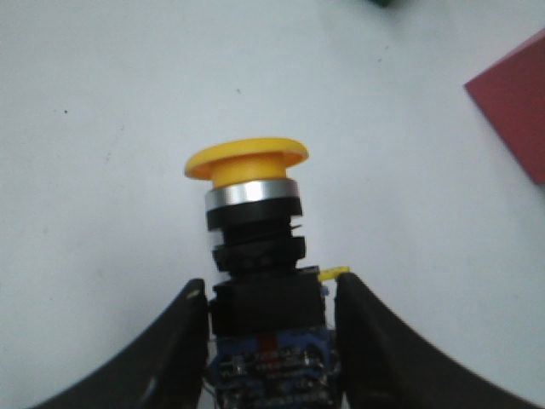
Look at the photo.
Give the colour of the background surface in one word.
white

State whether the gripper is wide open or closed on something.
closed on something

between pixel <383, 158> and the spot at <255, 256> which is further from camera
Pixel <383, 158>

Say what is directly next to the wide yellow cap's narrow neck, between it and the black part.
a silver ring

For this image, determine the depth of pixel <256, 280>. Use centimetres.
11 centimetres

